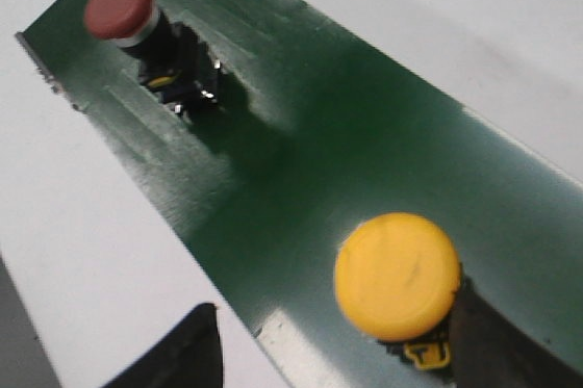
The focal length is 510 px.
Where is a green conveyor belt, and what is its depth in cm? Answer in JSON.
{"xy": [327, 138], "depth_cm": 25.4}
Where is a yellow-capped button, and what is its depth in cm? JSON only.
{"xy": [397, 265], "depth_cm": 15.5}
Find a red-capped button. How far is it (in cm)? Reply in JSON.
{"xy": [119, 8], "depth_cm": 24.1}
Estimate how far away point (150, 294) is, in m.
0.34
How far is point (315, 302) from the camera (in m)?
0.22
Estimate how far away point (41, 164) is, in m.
0.42
